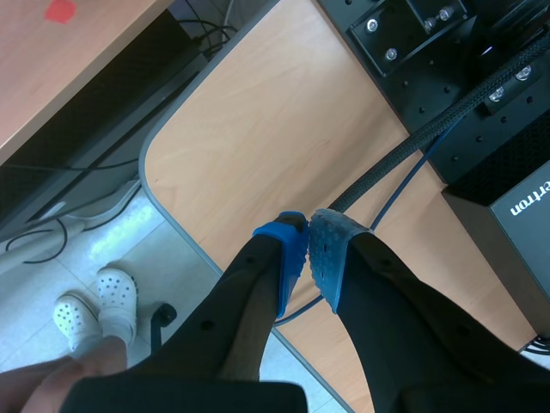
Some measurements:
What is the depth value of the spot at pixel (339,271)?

0.107m

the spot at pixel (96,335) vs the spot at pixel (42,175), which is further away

the spot at pixel (96,335)

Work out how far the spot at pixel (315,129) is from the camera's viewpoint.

0.334m

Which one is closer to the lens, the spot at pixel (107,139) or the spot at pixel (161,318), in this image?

the spot at pixel (107,139)

